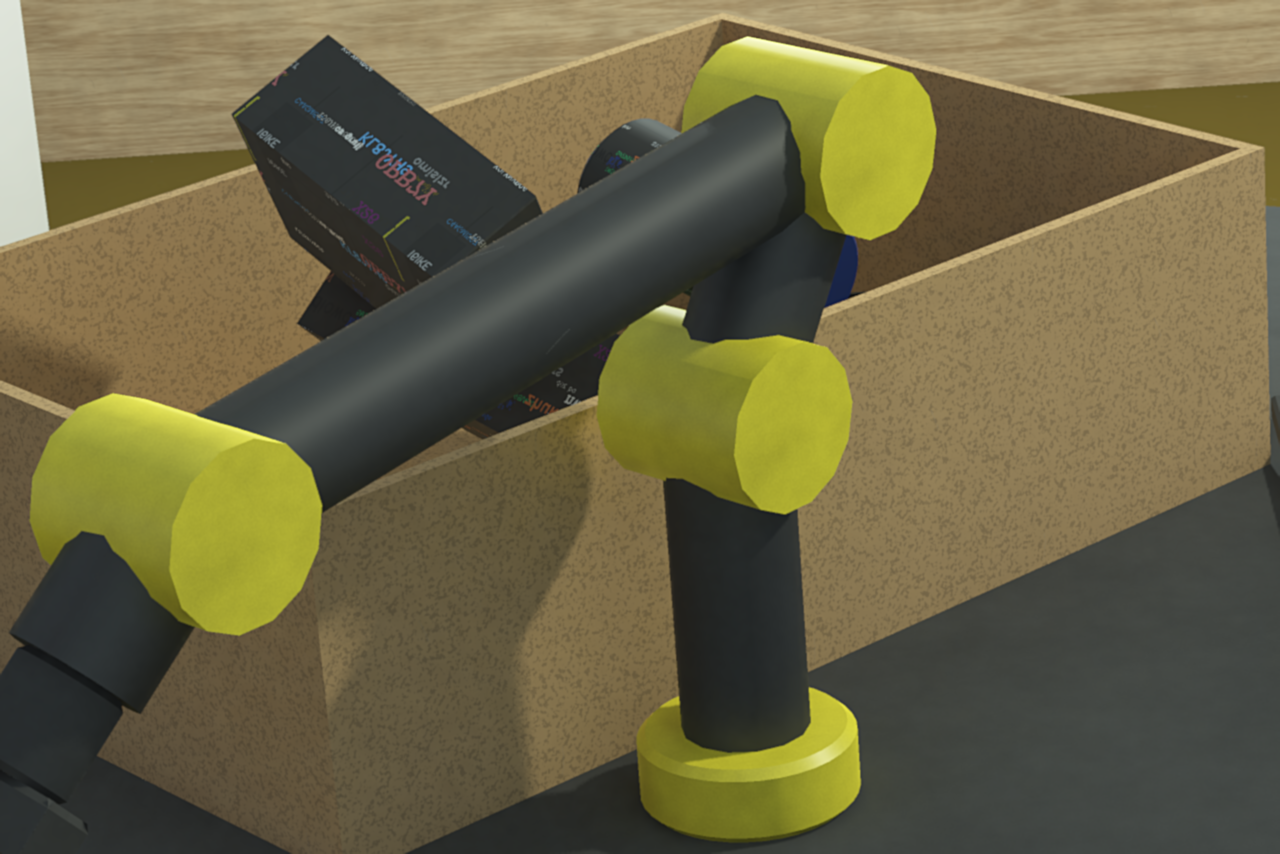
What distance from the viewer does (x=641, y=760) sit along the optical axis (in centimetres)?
193.4

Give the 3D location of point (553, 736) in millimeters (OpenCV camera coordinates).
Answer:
(-38, 138, 1971)

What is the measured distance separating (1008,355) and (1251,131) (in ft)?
8.808

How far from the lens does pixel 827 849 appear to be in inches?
74.92

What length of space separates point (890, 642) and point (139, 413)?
55.6 cm

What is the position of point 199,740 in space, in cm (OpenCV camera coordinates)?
(-19.5, 13.9, 196.7)

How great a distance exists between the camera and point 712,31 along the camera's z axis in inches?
97.45

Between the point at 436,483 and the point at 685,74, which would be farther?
the point at 685,74

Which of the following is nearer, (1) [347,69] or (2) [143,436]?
(2) [143,436]

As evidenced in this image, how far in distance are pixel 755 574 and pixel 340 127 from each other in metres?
0.349

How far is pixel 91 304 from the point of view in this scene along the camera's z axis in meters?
2.235

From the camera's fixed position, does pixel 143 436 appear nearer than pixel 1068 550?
Yes

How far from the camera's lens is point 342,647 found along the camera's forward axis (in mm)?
1876

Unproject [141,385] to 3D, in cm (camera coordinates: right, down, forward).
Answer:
(-25.5, -2.1, 226.8)

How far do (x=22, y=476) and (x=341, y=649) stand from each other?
0.221 m

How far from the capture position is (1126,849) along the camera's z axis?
6.179 ft

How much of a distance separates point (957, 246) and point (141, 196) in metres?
2.525

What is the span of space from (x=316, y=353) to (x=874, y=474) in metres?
0.449

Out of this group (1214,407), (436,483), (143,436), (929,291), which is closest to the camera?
(143,436)

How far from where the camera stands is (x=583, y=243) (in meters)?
1.765

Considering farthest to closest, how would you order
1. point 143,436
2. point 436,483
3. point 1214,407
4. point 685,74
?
point 685,74, point 1214,407, point 436,483, point 143,436

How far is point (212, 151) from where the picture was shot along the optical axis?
4.934 m

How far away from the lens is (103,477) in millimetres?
1622
